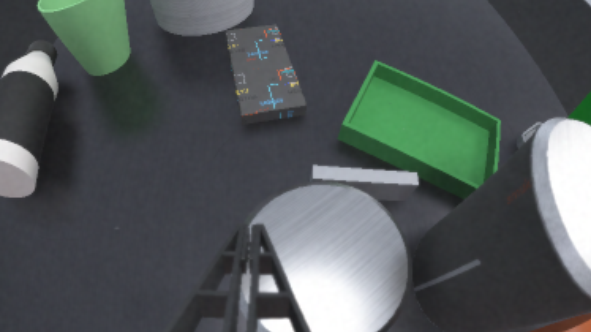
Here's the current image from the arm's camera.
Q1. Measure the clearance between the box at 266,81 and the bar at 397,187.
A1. ~5 cm

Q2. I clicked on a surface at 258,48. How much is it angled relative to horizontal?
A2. ~0°

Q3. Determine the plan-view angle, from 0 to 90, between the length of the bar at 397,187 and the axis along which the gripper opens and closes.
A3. ~5°

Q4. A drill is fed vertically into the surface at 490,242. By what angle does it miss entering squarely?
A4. ~90°

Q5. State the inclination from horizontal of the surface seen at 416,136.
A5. ~0°

